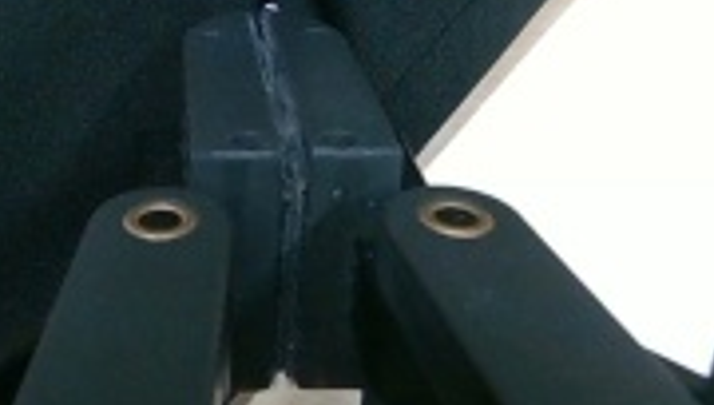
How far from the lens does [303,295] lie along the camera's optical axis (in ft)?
0.281

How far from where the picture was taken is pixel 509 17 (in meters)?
0.109

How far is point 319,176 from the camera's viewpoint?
0.265 ft

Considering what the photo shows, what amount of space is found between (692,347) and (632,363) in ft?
0.204

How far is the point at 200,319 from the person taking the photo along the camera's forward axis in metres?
0.064

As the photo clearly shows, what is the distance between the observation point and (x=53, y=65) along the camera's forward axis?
0.103 meters

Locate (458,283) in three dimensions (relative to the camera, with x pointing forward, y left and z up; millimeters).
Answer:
(69, -7, -6)

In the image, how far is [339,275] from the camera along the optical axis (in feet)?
0.279

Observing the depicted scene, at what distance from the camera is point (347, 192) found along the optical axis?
82 mm

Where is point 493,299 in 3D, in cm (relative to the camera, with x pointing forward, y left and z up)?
(6.8, -1.0, -0.7)

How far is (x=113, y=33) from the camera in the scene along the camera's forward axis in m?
0.105

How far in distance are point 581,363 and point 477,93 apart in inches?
2.16

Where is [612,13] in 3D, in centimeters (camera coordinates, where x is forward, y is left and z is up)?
(12.6, -3.5, 2.7)

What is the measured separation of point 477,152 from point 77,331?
2.62 inches

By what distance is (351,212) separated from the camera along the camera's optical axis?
83mm
